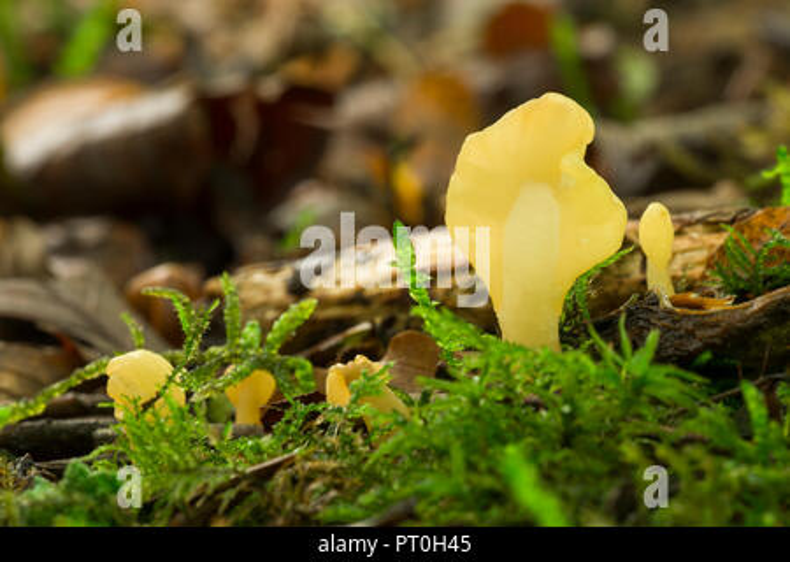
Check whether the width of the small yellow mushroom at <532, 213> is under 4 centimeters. Yep
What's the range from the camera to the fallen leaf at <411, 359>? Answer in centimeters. The fallen leaf at <411, 359> has a depth from the camera of 21 centimeters.
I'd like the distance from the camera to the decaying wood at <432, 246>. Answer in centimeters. The decaying wood at <432, 246> has a depth from the camera of 24 centimeters.
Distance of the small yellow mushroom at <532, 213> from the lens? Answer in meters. The small yellow mushroom at <532, 213> sits 0.18 meters from the camera.
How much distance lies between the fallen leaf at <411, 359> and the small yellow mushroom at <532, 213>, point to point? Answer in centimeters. The fallen leaf at <411, 359> and the small yellow mushroom at <532, 213> are 4 centimeters apart.
